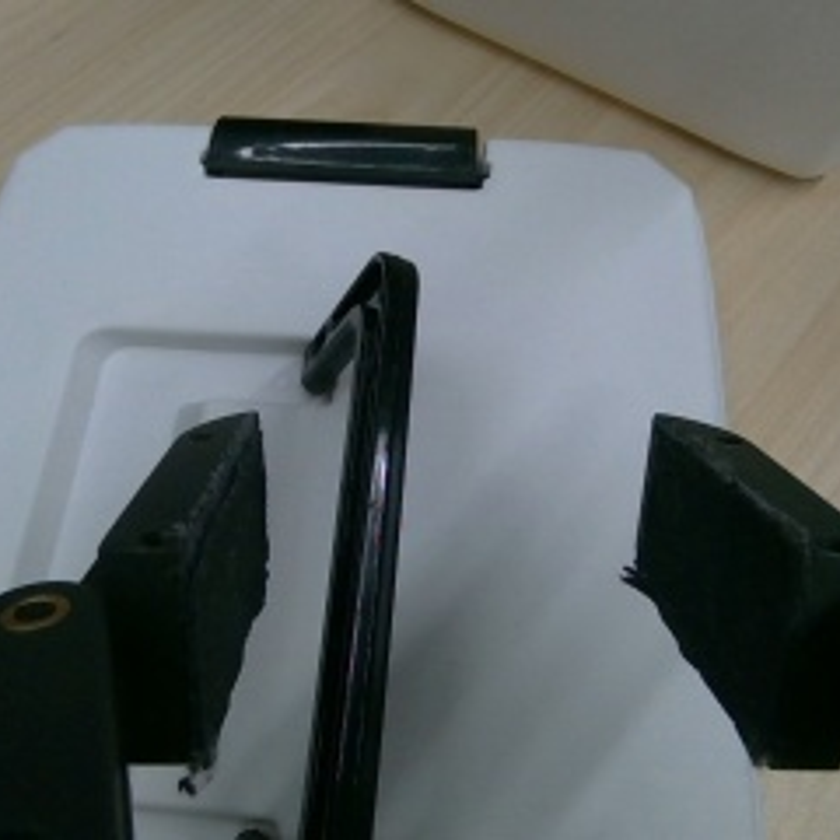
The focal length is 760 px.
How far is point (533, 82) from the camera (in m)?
0.233
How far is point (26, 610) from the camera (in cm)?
6.9
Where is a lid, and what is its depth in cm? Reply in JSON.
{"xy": [82, 264], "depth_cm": 18.0}
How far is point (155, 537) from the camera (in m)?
0.074
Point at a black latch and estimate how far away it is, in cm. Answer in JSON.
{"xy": [348, 148], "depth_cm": 18.6}
